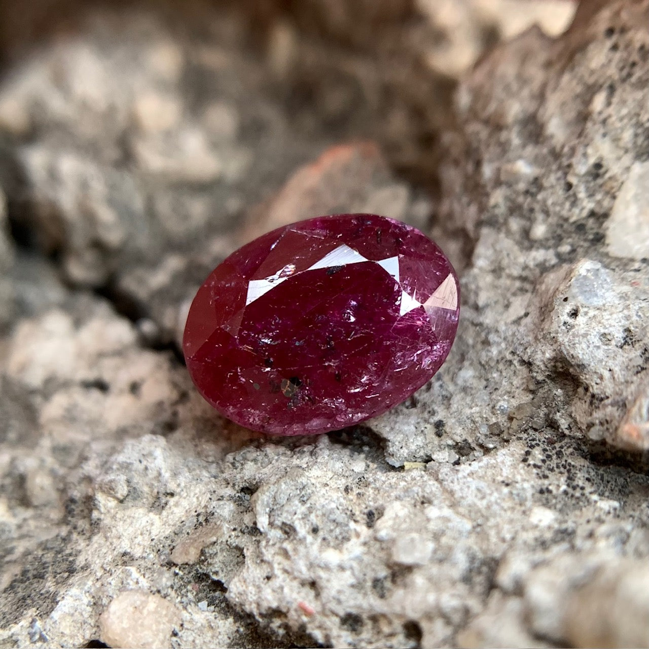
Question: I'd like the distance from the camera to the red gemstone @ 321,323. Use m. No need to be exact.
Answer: The red gemstone @ 321,323 is at a depth of 0.04 meters.

